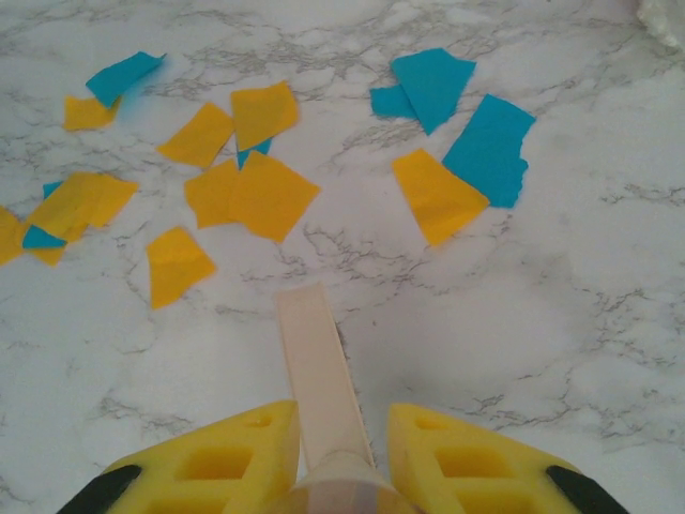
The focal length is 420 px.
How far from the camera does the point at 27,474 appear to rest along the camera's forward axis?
26.7 centimetres

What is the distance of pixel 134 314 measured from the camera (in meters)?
0.30

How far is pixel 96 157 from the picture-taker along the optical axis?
14.16 inches

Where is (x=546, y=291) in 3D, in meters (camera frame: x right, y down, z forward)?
(0.133, 0.020, 0.273)

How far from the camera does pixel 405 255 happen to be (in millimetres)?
294

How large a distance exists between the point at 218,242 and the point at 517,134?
0.24 metres

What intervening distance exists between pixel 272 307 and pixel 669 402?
0.810ft

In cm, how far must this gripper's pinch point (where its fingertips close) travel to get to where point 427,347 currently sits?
18.4

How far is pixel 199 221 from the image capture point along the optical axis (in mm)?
323

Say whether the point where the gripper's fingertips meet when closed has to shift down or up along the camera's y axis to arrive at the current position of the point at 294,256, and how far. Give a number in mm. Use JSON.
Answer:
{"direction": "up", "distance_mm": 39}

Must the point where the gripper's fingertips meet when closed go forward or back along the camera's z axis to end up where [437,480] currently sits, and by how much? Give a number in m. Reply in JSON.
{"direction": "back", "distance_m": 0.031}

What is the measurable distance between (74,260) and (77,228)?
0.089ft

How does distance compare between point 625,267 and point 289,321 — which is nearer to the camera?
point 289,321

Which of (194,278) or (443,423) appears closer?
(443,423)

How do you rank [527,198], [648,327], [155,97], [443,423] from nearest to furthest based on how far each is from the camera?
[443,423] < [648,327] < [527,198] < [155,97]

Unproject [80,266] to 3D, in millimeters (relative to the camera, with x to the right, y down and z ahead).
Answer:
(-201, 4, 321)

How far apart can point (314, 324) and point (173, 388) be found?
16.5 centimetres

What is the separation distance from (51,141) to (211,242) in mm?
195

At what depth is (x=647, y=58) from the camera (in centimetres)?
33.2

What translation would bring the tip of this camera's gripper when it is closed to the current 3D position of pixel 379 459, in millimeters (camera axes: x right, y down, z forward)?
(21, 81, 154)

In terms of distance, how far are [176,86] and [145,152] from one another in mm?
73

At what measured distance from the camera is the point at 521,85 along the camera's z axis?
13.25 inches

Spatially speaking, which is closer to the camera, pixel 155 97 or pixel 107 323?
pixel 107 323

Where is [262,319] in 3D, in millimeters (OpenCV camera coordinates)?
(-54, 40, 288)

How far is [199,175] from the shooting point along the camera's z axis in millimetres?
340

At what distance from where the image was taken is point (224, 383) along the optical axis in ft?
0.90

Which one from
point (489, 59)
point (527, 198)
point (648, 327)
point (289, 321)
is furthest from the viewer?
point (489, 59)
